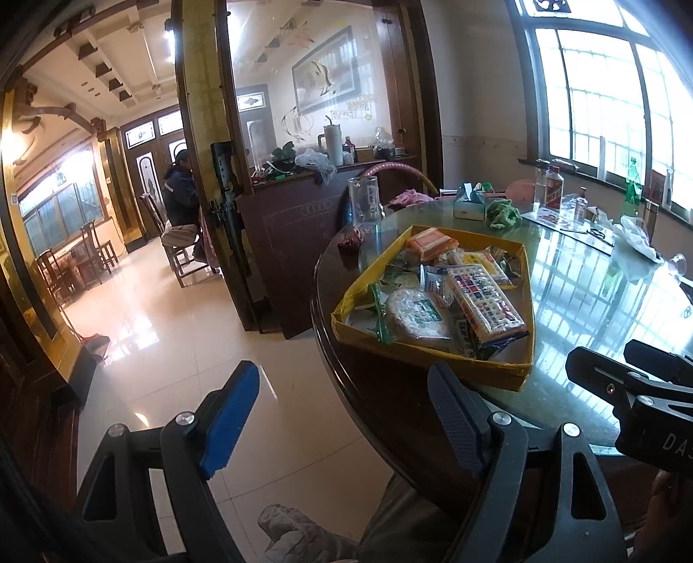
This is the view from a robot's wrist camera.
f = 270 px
Question: How far from the camera would you say the spot at pixel 117,301 is? Measure in m. Answer in JSON.
Answer: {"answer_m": 2.182}

Question: How far from the camera would you say the spot at pixel 280,407 is? Measure in m. Answer in JSON.
Answer: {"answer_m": 1.115}

Question: How far from the camera would you say the spot at pixel 248,237 is? Measure in m. Answer in JSON.
Answer: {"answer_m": 1.299}

Question: How far from the camera would you say the spot at pixel 237,140 is? Measure in m. Answer in JSON.
Answer: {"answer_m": 1.091}

Question: How far from the camera would you say the spot at pixel 426,173 is? Measure in m. Answer in JSON.
Answer: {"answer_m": 1.875}

Question: How far from the camera would you say the spot at pixel 330,451 is? Measure in m. Answer in JSON.
Answer: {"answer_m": 0.917}

